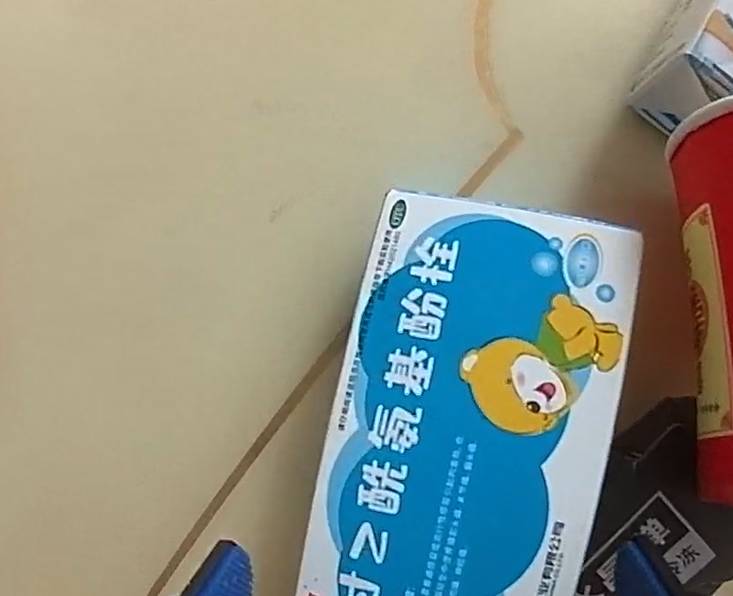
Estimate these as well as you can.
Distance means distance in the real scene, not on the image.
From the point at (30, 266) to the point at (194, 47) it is 8.4 centimeters.
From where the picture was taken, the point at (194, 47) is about 15.8 centimeters away.
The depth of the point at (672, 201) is 14.7 centimeters.
